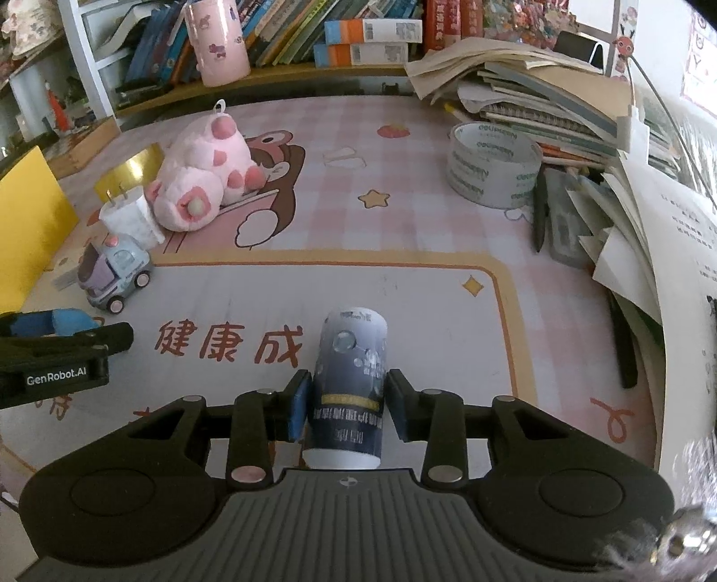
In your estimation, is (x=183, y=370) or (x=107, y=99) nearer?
(x=183, y=370)

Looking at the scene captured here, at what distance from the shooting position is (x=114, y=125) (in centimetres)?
48.3

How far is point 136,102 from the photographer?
493 millimetres

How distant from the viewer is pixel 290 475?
0.056 m

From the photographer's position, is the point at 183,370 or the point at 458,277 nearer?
the point at 183,370

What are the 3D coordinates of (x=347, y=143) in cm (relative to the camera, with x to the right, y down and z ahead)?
(0.2, -16.4, 33.1)

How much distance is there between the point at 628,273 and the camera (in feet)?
0.508

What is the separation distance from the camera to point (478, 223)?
240 mm

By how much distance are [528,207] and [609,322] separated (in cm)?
12.1

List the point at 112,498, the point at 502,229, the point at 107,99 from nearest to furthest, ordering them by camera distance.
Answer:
1. the point at 112,498
2. the point at 502,229
3. the point at 107,99

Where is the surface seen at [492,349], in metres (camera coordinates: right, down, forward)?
(0.083, 0.029, 0.175)

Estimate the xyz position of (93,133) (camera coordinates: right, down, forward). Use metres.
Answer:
(-0.469, -0.305, 0.434)

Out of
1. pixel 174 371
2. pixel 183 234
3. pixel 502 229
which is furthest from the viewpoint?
pixel 183 234

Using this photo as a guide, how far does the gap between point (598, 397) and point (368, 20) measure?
0.521 m

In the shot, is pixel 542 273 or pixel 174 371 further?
pixel 542 273

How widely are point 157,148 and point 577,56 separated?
549 millimetres

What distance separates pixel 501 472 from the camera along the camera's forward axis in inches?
2.08

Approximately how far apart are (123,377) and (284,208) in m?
0.180

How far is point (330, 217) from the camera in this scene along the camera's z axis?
0.254m

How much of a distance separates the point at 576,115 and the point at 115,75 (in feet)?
2.630

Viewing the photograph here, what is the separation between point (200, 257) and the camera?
23.9cm

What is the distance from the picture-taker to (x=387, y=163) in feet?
0.984

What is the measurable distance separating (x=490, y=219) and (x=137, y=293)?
28.1 centimetres
